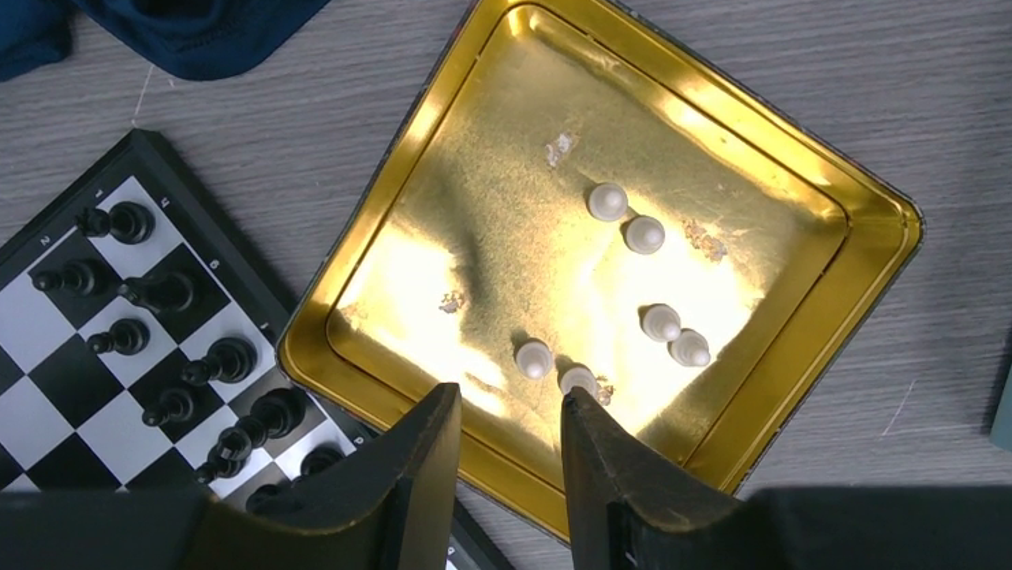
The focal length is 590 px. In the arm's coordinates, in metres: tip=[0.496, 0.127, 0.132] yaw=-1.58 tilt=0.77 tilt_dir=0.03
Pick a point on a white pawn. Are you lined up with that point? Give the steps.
White pawn: pixel (608, 202)
Where the gripper would land if lowered straight down: (520, 342)
Offset right in the image ~ 0.036 m
Offset up in the image ~ 0.058 m
Image right, in the arm's axes = (cos(yaw), sin(yaw)) = (cos(-1.58), sin(-1.58)) = (-0.009, -1.000)
Image up, in the arm's axes = (-sin(yaw), cos(yaw)) = (1.000, -0.009)
Move = offset right * image right + offset up * image up = 0.036 * (-0.009, -1.000) + 0.058 * (1.000, -0.009) = (0.058, -0.037) m
Target = tip + move = (0.496, 0.127) + (0.058, -0.037) = (0.554, 0.090) m
Length of the move = sqrt(0.058**2 + (-0.037)**2) = 0.069 m
Lined up (within 0.02 m)? 0.069 >= 0.02, so no
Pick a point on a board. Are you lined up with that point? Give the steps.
Board: pixel (49, 401)
Where the gripper would land if lowered straight down: (520, 342)
Offset right in the image ~ -0.206 m
Offset up in the image ~ -0.026 m
Image right, in the arm's axes = (cos(yaw), sin(yaw)) = (cos(-1.58), sin(-1.58)) = (-0.009, -1.000)
Image up, in the arm's axes = (-sin(yaw), cos(yaw)) = (1.000, -0.009)
Move = offset right * image right + offset up * image up = -0.206 * (-0.009, -1.000) + (-0.026) * (1.000, -0.009) = (-0.024, 0.206) m
Target = tip + move = (0.496, 0.127) + (-0.024, 0.206) = (0.472, 0.333) m
Length of the move = sqrt((-0.024)**2 + 0.206**2) = 0.207 m
Lined up (within 0.02 m)? 0.207 >= 0.02, so no
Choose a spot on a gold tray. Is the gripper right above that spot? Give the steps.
Gold tray: pixel (571, 103)
Where the gripper would land if lowered straight down: (520, 342)
Offset right in the image ~ 0.021 m
Offset up in the image ~ 0.099 m
Image right, in the arm's axes = (cos(yaw), sin(yaw)) = (cos(-1.58), sin(-1.58)) = (-0.009, -1.000)
Image up, in the arm's axes = (-sin(yaw), cos(yaw)) = (1.000, -0.009)
Move = offset right * image right + offset up * image up = 0.021 * (-0.009, -1.000) + 0.099 * (1.000, -0.009) = (0.099, -0.022) m
Target = tip + move = (0.496, 0.127) + (0.099, -0.022) = (0.595, 0.105) m
Length of the move = sqrt(0.099**2 + (-0.022)**2) = 0.101 m
Lined up (within 0.02 m)? 0.101 >= 0.02, so no
